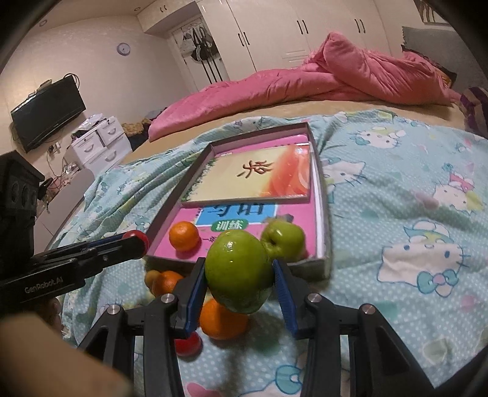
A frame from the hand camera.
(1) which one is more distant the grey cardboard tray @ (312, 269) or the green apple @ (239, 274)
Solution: grey cardboard tray
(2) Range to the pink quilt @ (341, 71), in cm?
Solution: 43.2
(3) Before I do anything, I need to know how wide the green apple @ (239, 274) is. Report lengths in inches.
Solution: 1.7
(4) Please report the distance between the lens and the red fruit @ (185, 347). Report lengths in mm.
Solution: 122
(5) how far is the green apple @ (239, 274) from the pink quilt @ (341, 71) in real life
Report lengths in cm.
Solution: 70.7
